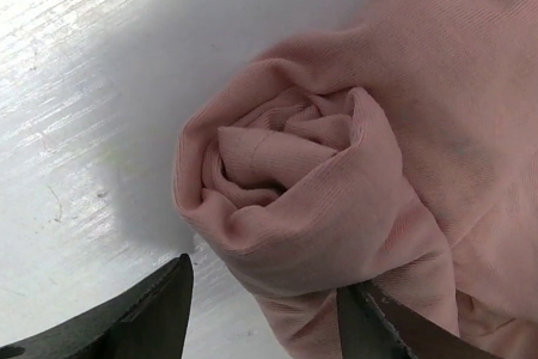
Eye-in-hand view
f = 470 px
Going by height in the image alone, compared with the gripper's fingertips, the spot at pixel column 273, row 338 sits lower.
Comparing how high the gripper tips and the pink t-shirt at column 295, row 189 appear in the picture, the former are lower.
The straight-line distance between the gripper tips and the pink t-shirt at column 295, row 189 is 1.7 inches.
